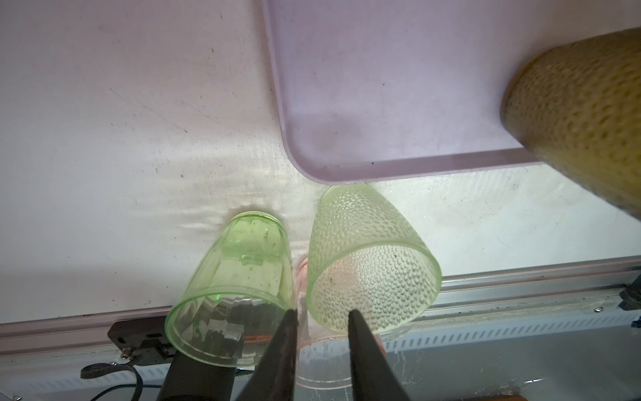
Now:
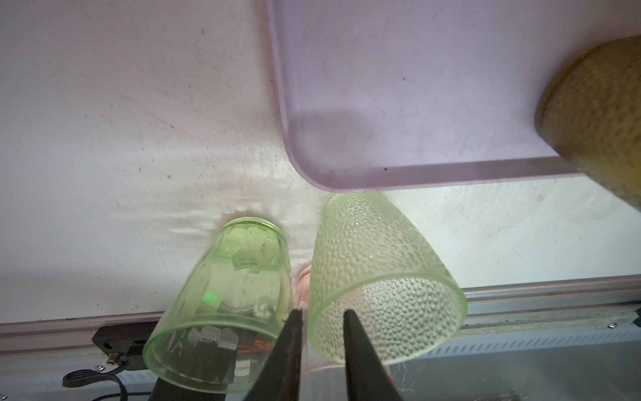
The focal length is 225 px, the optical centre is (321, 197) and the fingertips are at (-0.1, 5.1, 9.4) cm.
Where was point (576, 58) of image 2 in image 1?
[529, 62]
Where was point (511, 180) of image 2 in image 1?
[484, 169]
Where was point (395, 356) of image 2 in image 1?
[384, 326]
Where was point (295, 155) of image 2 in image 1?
[293, 152]
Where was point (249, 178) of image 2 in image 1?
[253, 175]
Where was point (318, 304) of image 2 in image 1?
[314, 272]
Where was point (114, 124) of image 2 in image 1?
[135, 131]
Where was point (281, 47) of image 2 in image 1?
[279, 61]
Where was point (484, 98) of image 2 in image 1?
[454, 98]
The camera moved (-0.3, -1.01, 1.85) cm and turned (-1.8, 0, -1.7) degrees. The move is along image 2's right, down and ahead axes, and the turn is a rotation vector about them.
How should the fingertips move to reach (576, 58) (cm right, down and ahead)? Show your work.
Match in image 1: (529, 62)
Lens distortion: small
Without the rotation = (529, 62) rotated by (1.8, 0, 1.7) degrees = (537, 59)
Shift in x = 537 − 576 = -39 px
Pixels from centre = 537 − 321 = 216 px
Depth = (focal length × move right − pixels from centre × move ahead) / shift = (225 × (-0.3) − 216 × 1.85) / (-39) = (-67.5 − 399.6) / (-39) = -467.1 / (-39) = 12.0 cm
Right of the camera ≈ 13.7 cm
Down from the camera ≈ -7.0 cm
Offset = (right, down, depth) − fingertips = (13.7, -7.0, 12.0) − (-0.1, 5.1, 9.4) = (13.8, -12.1, 2.6) cm
Between the fingers? no
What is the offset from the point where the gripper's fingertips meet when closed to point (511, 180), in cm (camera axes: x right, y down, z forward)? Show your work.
Match in image 1: (484, 169)
Lens distortion: small
Without the rotation = (484, 169) rotated by (1.8, 0, 1.7) degrees = (486, 167)
Shift in x = 486 − 511 = -25 px
Pixels from centre = 486 − 321 = 165 px
Depth = (focal length × move right − pixels from centre × move ahead) / shift = (225 × (-0.3) − 165 × 1.85) / (-25) = (-67.5 − 305.25) / (-25) = -372.75 / (-25) = 14.9 cm
Right of the camera = (x − centre x) × depth / focal length = (511 − 321) × 14.9 / 225 = 12.6 cm
Down from the camera = (y − centre y) × depth / focal length = (180 − 197) × 14.9 / 225 = -1.1 cm
Offset = (right, down, depth) − fingertips = (12.6, -1.1, 14.9) − (-0.1, 5.1, 9.4) = (12.7, -6.2, 5.5) cm
Between the fingers? no
